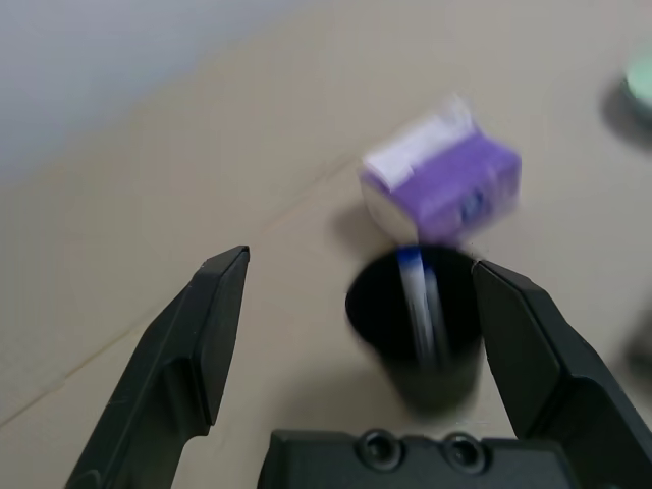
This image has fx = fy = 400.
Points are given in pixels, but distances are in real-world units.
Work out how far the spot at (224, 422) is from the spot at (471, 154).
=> about 30.8 cm
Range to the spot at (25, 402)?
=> about 38.3 cm
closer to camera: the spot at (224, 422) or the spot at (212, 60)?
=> the spot at (224, 422)
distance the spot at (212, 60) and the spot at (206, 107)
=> about 22.1 cm
